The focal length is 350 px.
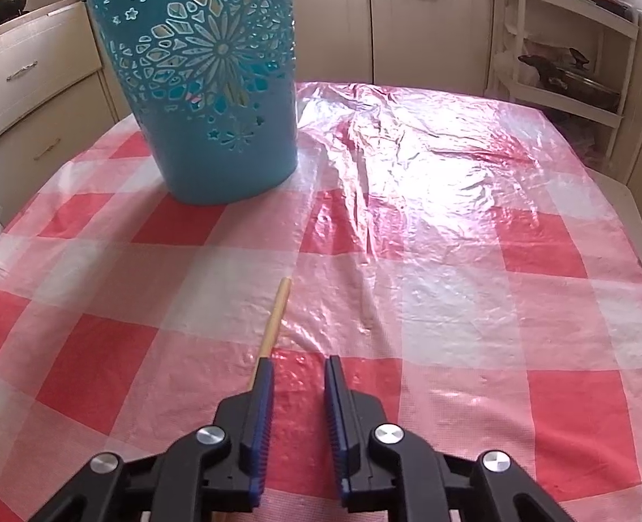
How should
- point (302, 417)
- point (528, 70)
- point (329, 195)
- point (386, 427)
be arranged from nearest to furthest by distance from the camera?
point (386, 427), point (302, 417), point (329, 195), point (528, 70)

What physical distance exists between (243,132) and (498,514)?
0.659ft

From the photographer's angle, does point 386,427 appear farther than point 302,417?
No

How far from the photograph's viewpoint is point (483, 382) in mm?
120

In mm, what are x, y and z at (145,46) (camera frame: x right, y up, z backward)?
(-84, 108, -132)

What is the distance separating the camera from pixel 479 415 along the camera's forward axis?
0.362 feet

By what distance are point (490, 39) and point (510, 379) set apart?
42.92 inches

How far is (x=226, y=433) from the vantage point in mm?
72

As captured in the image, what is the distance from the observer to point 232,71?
0.157 metres

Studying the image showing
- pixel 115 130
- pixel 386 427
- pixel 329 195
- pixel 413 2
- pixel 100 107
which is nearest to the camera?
pixel 386 427

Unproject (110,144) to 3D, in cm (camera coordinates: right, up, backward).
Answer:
(-22.7, 13.3, -31.6)

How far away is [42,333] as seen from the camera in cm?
14.7

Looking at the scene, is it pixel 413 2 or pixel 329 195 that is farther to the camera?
pixel 413 2

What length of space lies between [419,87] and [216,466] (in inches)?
45.68

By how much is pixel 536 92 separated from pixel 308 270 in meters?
0.871

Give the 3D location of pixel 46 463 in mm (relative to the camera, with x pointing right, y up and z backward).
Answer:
(-117, -85, -95)

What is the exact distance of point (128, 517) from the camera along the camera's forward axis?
0.051 meters

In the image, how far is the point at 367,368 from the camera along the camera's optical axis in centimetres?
13.0

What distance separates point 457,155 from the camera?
244mm

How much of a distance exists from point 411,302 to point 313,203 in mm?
90

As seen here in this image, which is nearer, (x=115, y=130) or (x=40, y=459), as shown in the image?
(x=40, y=459)

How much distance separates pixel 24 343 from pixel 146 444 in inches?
4.41

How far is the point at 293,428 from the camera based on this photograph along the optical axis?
0.374ft
